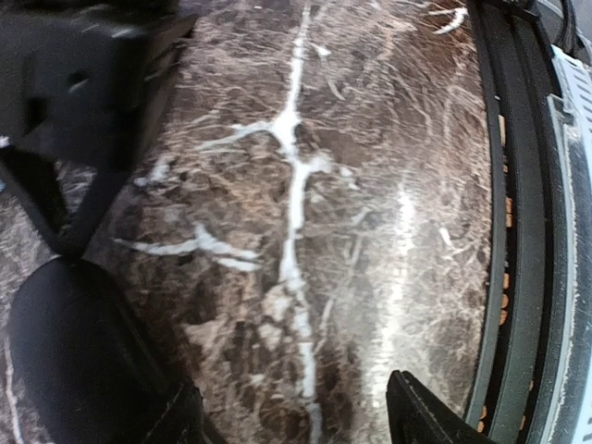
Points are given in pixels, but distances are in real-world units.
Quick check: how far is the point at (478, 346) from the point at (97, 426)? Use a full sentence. The distance separating the point at (478, 346) and the point at (97, 426) is roughly 0.167 metres.
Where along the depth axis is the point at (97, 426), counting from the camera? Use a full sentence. The point at (97, 426) has a depth from the camera of 0.089 metres.
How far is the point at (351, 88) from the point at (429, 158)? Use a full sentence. The estimated distance from the point at (429, 158) to the point at (351, 88) is 0.055 metres.
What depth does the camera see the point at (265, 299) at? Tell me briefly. The point at (265, 299) sits 0.130 metres from the camera.
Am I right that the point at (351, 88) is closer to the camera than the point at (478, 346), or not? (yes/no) No.
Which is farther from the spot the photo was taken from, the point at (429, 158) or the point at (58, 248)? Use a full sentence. Comparing the point at (429, 158) with the point at (58, 248), the object at greater depth is the point at (429, 158).
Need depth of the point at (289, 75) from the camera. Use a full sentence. Looking through the camera, the point at (289, 75) is about 0.160 metres away.
